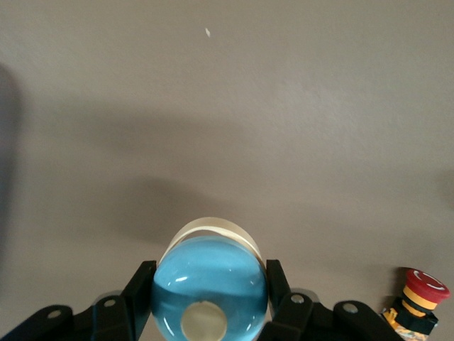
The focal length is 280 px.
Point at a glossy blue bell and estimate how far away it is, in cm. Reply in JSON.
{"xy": [209, 288], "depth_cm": 12.1}
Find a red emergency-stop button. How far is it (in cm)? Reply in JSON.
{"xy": [424, 288], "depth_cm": 26.8}
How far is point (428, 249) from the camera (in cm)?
29.0
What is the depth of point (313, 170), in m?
0.272
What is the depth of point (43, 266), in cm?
28.8
